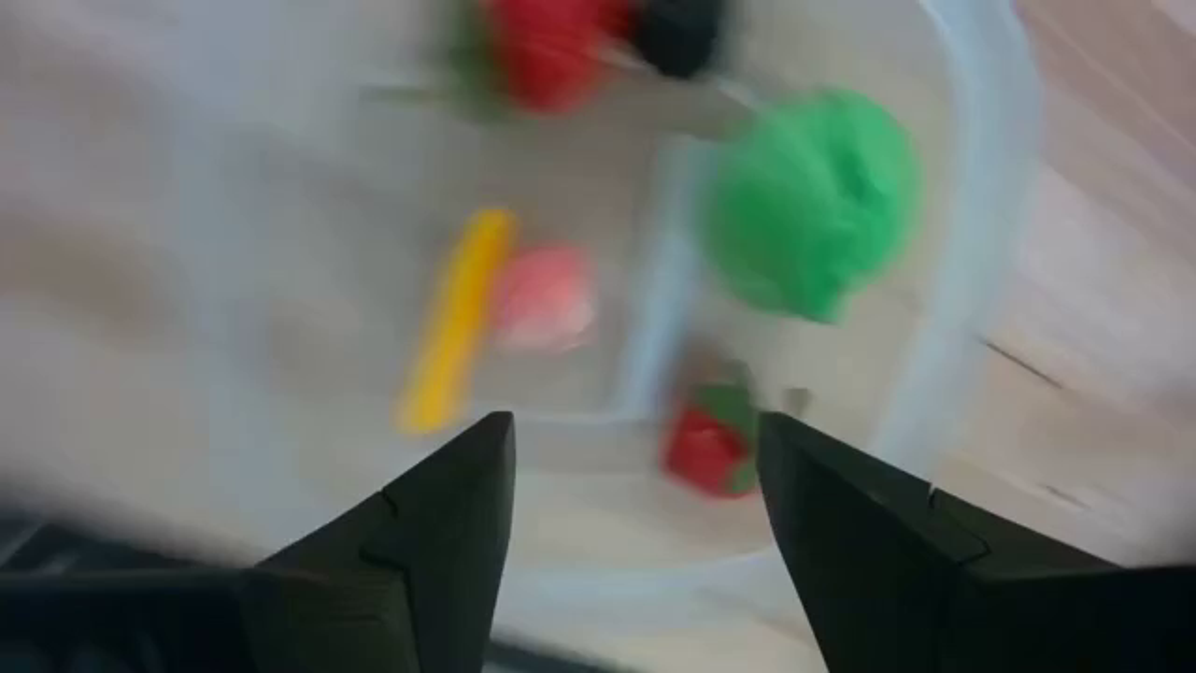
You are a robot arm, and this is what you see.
the yellow stick span across:
17 millimetres
the yellow stick observed depth:
177 millimetres
camera range to the green ball:
146 millimetres
